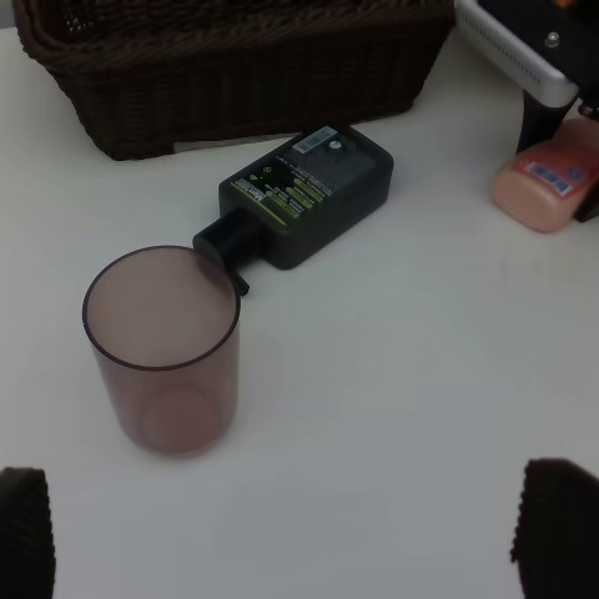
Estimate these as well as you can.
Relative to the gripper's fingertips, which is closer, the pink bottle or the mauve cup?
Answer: the mauve cup
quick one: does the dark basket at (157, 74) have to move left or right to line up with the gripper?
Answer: right
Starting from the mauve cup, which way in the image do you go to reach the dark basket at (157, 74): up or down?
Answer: up
